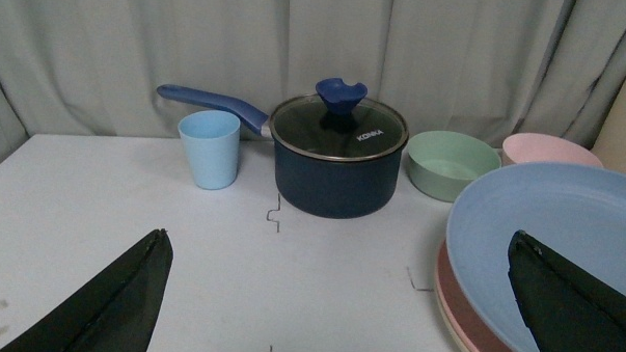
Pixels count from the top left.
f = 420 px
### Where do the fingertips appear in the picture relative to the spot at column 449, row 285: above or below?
Above.

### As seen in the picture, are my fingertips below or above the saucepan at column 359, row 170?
Below.

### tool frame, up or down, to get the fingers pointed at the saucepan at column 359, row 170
Down.

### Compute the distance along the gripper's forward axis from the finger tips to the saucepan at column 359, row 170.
305 millimeters.

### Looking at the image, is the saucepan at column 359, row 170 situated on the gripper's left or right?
Right.

